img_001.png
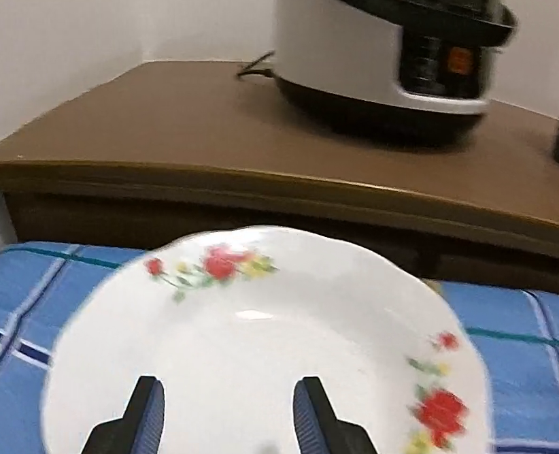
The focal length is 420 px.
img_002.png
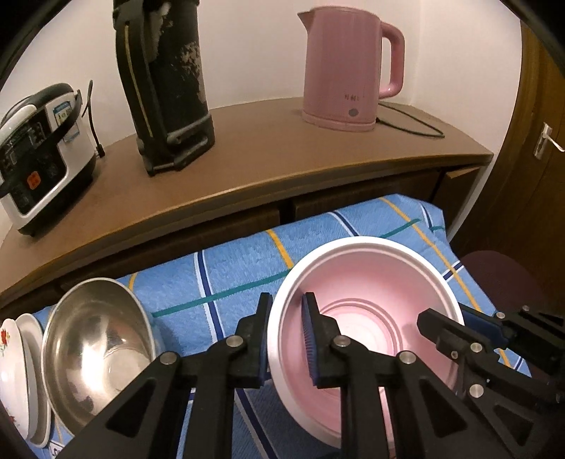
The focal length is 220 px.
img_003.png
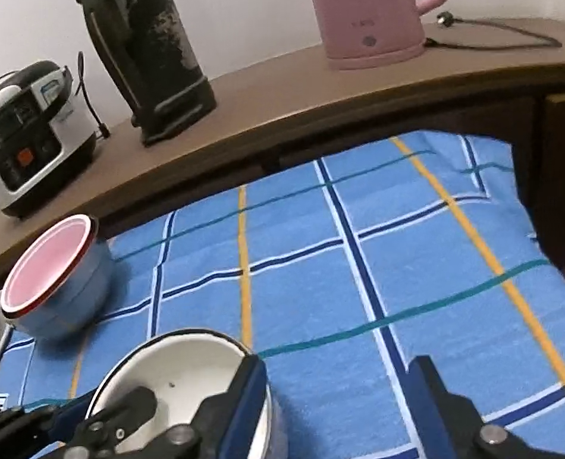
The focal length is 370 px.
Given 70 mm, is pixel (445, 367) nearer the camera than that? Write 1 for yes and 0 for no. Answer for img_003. 0
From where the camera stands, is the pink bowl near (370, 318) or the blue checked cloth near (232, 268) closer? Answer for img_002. The pink bowl, I think.
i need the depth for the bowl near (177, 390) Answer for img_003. I'd estimate 171 mm.
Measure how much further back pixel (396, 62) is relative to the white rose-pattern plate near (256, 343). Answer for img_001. Something like 92 mm.
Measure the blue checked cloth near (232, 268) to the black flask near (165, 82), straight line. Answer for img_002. roughly 214 mm
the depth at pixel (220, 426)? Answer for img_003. The camera is 82 mm from pixel (220, 426).
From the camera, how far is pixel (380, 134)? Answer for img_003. Estimated at 372 mm.
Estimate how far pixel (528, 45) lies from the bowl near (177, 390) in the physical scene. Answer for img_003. Estimated: 567 mm.
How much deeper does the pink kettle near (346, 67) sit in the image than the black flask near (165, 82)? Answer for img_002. Something like 83 mm.
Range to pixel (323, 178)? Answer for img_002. About 232 mm from the camera.
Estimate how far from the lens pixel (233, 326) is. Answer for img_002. It's roughly 158 mm from the lens.
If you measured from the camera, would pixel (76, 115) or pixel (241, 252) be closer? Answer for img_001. Going with pixel (241, 252).
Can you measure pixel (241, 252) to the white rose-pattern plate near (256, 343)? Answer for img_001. They're about 48 mm apart.
